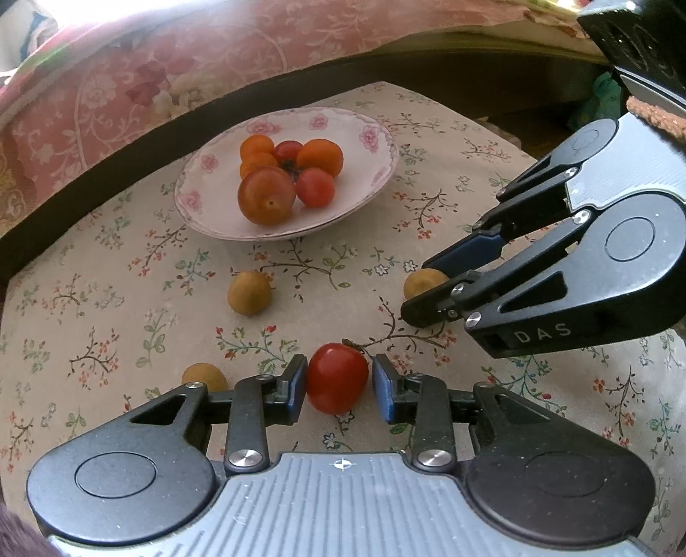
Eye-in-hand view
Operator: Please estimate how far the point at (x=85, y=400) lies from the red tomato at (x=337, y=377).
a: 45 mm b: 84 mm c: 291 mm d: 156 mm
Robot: d: 156 mm
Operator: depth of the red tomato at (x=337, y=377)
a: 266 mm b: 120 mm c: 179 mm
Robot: b: 120 mm
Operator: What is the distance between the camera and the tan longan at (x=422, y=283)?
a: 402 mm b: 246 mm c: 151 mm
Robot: c: 151 mm
